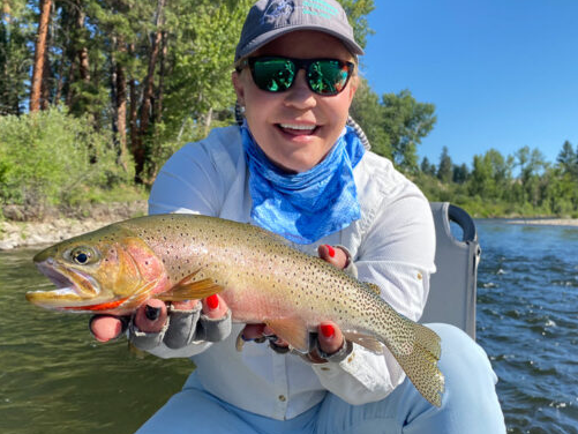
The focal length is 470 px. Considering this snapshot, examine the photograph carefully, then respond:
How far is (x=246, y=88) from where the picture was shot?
2.46 meters

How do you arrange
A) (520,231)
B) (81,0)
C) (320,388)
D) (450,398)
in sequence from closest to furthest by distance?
(450,398) < (320,388) < (81,0) < (520,231)

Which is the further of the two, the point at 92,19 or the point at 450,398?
the point at 92,19

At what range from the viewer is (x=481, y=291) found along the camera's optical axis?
12.3 metres

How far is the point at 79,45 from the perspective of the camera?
28.3 metres

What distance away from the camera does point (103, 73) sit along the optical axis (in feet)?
114

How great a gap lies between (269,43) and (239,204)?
2.76 ft

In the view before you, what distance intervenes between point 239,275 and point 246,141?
0.94 meters

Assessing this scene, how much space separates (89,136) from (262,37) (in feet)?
83.4

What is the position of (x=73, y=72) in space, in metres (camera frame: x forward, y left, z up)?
(31.77, 14.58, 9.78)

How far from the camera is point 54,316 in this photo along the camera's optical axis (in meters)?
8.45

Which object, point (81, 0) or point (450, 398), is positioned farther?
point (81, 0)

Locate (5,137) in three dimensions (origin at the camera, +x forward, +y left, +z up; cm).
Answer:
(2106, 1272, 354)

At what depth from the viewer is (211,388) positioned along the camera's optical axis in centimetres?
241

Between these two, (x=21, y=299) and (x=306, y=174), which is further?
(x=21, y=299)

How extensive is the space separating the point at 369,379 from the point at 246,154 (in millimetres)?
1350

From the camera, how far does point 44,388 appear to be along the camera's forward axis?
17.5 feet

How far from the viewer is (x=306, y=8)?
2.27 m

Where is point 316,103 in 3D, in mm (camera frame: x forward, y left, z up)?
(2350, -139, 569)

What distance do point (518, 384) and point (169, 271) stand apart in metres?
5.90

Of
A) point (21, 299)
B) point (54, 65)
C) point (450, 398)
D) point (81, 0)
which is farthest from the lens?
point (54, 65)

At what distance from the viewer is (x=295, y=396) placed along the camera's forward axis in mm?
2273

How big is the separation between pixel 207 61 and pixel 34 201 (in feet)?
44.4
